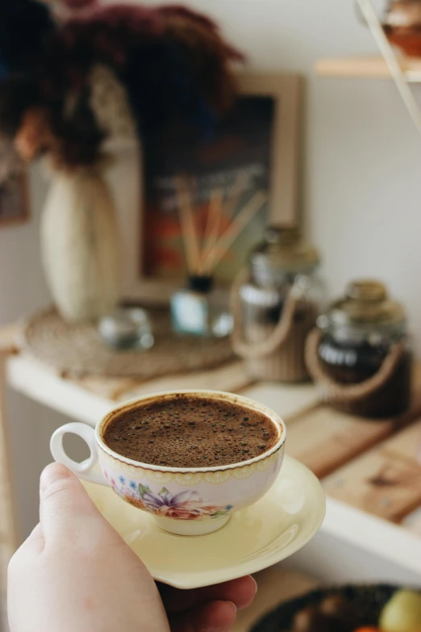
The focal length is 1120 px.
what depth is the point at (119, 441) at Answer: 536 millimetres.
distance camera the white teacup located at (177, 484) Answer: 512 millimetres.
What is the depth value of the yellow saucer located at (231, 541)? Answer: 537 millimetres.
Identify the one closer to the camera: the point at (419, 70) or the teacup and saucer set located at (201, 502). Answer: The teacup and saucer set located at (201, 502).
